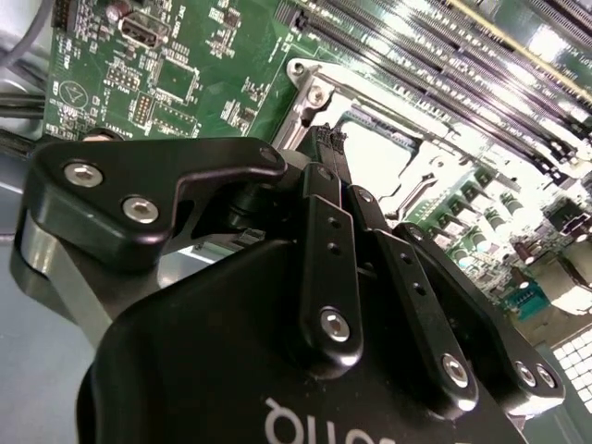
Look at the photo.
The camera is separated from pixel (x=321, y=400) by 63 mm.
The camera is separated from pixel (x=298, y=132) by 168 mm.
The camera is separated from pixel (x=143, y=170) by 84 mm.
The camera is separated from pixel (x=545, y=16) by 142 mm.
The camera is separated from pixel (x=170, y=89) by 163 mm.
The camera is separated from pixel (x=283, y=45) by 151 mm.
